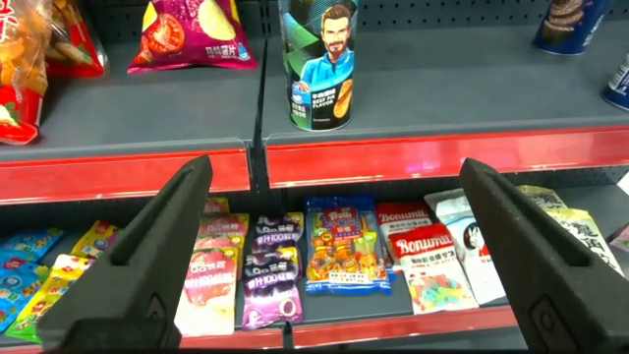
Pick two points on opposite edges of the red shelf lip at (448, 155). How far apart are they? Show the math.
Actual size ≈ 3.9 cm
Edge pixels: (447, 135), (449, 175)
Apparent size = √((449 - 447)² + (175 - 135)²) = 40 px
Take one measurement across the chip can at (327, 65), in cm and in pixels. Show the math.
Actual size ≈ 6.0 cm
Edge pixels: (284, 65), (353, 65)
Apparent size = 353 - 284 = 69 px
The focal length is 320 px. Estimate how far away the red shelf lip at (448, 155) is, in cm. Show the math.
Depth = focal length × actual size / apparent size = 320 × 3.9 / 40 = 31.2 cm
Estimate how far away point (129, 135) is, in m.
0.31
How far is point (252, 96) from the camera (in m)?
0.36
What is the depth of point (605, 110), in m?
0.32
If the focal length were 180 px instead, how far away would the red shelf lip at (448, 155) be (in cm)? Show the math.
Depth = focal length × actual size / apparent size = 180 × 3.9 / 40 = 17.6 cm
